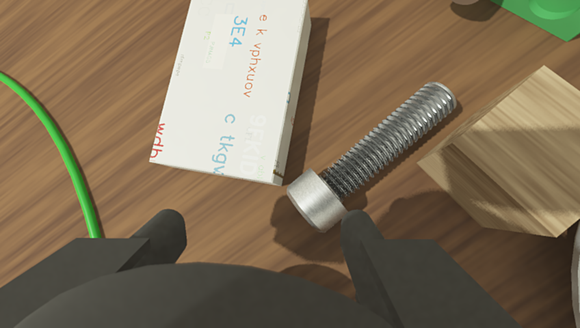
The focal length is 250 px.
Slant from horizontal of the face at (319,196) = 2 deg
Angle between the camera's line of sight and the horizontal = 76 deg
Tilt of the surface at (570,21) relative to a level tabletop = 90 deg
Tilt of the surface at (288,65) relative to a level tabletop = 0 deg
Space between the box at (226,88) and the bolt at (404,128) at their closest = 7 mm
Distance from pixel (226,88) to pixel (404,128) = 99 mm
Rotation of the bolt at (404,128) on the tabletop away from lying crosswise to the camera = 39 deg
